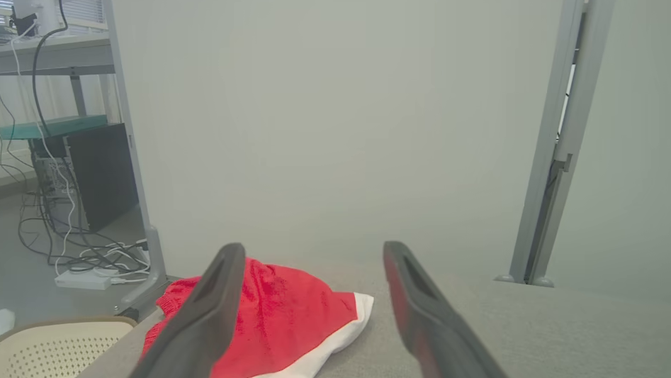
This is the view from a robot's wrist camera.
Query: Looking at this photo, what's the depth of the desk at <23, 48>, in inches? Use a full sentence.
Result: The camera is separated from the desk at <23, 48> by 36.6 inches.
Query: Tell me the distance between the dark computer tower at <100, 170> and the desk at <23, 48>. Give it in inches. Use a full sentence.
Result: The direct distance between the dark computer tower at <100, 170> and the desk at <23, 48> works out to 27.5 inches.
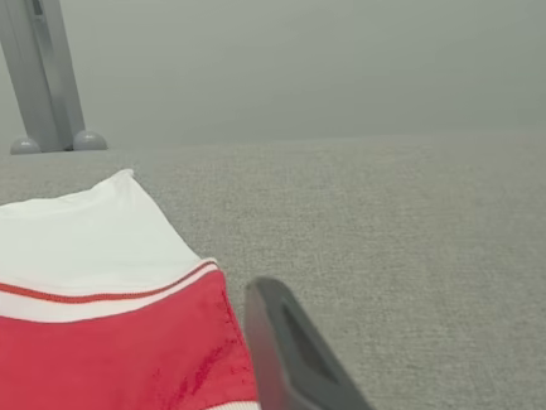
Query: Looking at this photo, what's the depth of the surface at <423, 227>, in inches? Use a full sentence.
Result: The camera is separated from the surface at <423, 227> by 12.0 inches.
Query: Tell me the distance between the surface at <133, 139> and the surface at <459, 173>. Give it in inches. Use a full sentence.
Result: The direct distance between the surface at <133, 139> and the surface at <459, 173> works out to 16.7 inches.
